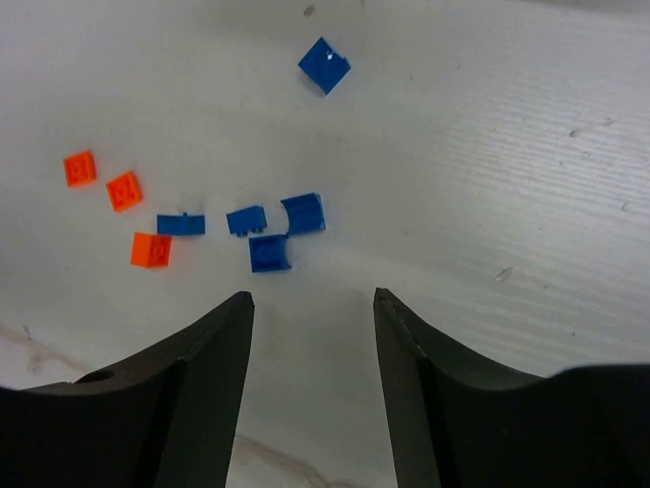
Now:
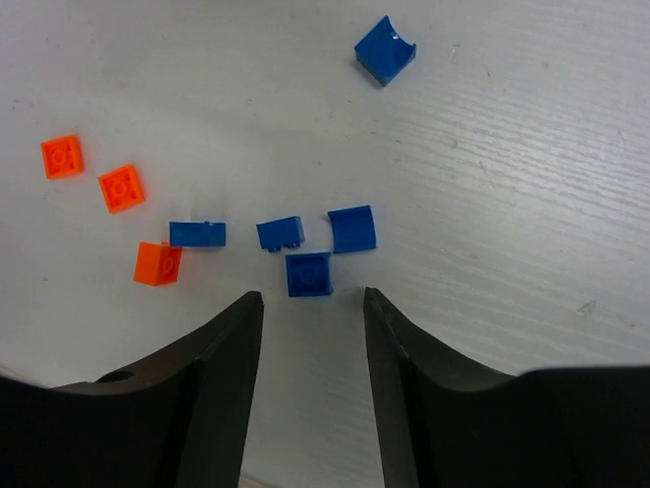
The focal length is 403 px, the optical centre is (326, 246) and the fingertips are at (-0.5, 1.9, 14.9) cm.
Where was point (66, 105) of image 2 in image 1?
[82, 126]
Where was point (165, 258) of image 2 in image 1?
[155, 245]
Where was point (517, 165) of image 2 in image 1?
[437, 152]
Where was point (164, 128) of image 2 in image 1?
[155, 140]
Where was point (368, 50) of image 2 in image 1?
[309, 65]
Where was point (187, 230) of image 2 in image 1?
[172, 221]
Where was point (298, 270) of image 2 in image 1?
[258, 250]
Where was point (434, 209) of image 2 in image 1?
[373, 194]
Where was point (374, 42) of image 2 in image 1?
[313, 58]
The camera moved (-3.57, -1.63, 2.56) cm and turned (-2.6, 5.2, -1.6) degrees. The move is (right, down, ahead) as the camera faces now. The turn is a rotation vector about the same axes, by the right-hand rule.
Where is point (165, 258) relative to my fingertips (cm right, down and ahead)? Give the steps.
Match in image 1: (155, 245)
Lens distortion: small
Corrected for the turn = (155, 245) rotated by (2.6, -5.2, 1.6) degrees = (110, 221)
Parallax in x = 110 - 165 = -55 px
Pixels from centre = 110 - 326 = -216 px
Depth = (focal length * move right - pixels from centre * move ahead) / parallax = (403 * (-3.57) - (-216) * 2.56) / (-55) = (-1438.71 - (-552.96)) / (-55) = -885.75 / (-55) = 16.1 cm
Right of the camera = (x - centre x) * depth / focal length = (165 - 326) * 16.1 / 403 = -6.4 cm
Down from the camera = (y - centre y) * depth / focal length = (258 - 246) * 16.1 / 403 = 0.5 cm
From the fingertips = (right, down, depth) - fingertips = (-6.4, 0.5, 16.1) - (-0.5, 1.9, 14.9) = (-5.9, -1.4, 1.2) cm
Would closing now pinch that exact spot? no
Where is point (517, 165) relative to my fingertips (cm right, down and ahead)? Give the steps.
Match in image 1: (437, 152)
Lens distortion: small
Corrected for the turn = (437, 152) rotated by (2.6, -5.2, 1.6) degrees = (402, 137)
Parallax in x = 402 - 517 = -115 px
Pixels from centre = 402 - 326 = 76 px
Depth = (focal length * move right - pixels from centre * move ahead) / parallax = (403 * (-3.57) - 76 * 2.56) / (-115) = (-1438.71 - 194.56) / (-115) = -1633.27 / (-115) = 14.2 cm
Right of the camera = (x - centre x) * depth / focal length = (517 - 326) * 14.2 / 403 = 6.7 cm
Down from the camera = (y - centre y) * depth / focal length = (165 - 246) * 14.2 / 403 = -2.9 cm
From the fingertips = (right, down, depth) - fingertips = (6.7, -2.9, 14.2) - (-0.5, 1.9, 14.9) = (7.2, -4.8, -0.7) cm
Would closing now pinch that exact spot? no
